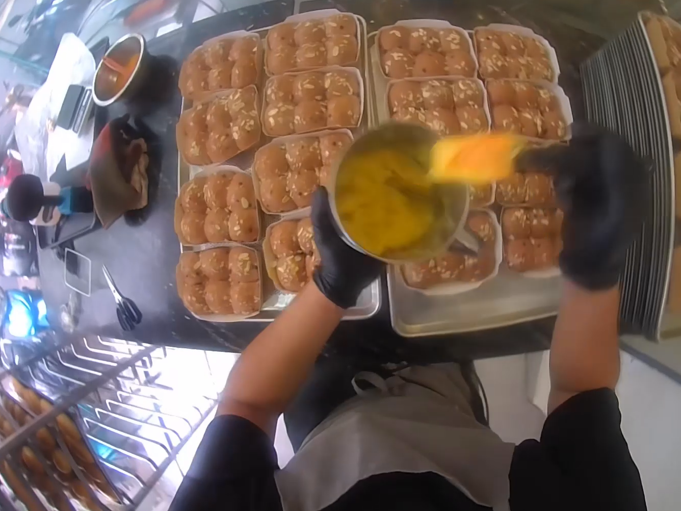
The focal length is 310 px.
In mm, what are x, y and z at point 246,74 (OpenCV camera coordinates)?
(-186, -334, 497)

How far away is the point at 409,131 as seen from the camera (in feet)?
0.81

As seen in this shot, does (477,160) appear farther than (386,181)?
No

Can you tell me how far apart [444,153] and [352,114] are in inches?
13.41

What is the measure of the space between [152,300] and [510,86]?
874 mm

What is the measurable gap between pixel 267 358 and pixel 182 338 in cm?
40.5

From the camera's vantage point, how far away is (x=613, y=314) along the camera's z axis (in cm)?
21.2

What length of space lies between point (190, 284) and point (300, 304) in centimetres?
30.7

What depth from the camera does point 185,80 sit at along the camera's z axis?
52.1 cm

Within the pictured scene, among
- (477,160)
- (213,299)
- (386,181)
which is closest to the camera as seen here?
(477,160)

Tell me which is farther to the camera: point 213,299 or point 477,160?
point 213,299

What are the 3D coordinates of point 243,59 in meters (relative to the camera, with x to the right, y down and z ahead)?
(-0.196, -0.367, 0.489)

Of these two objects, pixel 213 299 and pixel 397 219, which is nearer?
pixel 397 219

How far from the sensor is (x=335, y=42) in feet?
1.58

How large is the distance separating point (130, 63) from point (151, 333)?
27.36 inches

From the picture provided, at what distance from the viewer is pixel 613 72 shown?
33.8cm

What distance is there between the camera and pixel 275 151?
517mm

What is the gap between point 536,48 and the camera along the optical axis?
0.43 m

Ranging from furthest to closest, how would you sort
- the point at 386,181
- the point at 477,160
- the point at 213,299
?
the point at 213,299
the point at 386,181
the point at 477,160

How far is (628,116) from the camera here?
328 mm

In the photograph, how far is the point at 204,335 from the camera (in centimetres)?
62.3

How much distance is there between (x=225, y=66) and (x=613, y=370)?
0.81m

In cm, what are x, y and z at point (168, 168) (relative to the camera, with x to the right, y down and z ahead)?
(-39.4, -19.1, 60.9)
